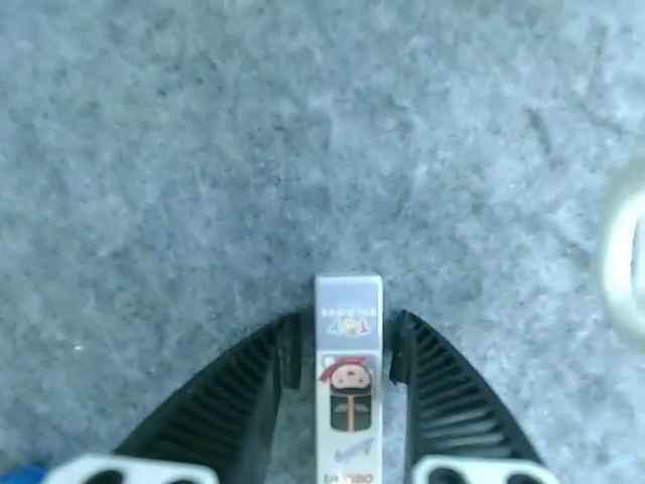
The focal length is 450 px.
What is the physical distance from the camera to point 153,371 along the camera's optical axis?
0.12m

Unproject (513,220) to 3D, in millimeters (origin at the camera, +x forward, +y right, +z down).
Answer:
(121, 48, -6)

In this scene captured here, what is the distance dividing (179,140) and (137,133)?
1.1 cm

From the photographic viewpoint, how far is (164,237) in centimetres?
11.8

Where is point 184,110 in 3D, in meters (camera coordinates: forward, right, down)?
(0.117, -0.038, -0.034)

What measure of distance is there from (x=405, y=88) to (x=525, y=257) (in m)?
0.06

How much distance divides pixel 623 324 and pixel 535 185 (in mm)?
45

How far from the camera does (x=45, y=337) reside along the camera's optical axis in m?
0.12

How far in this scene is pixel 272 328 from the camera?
11.2 cm

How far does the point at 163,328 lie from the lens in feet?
0.39

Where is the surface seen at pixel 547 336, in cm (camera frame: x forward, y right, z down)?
(12.3, 5.8, 2.5)

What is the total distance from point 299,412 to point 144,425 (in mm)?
47

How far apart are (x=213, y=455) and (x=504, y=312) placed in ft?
0.27

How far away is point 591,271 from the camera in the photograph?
0.12 meters

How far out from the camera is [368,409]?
10.8 centimetres

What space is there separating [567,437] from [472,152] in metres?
0.08

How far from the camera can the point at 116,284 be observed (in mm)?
118

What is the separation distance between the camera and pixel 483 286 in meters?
0.12
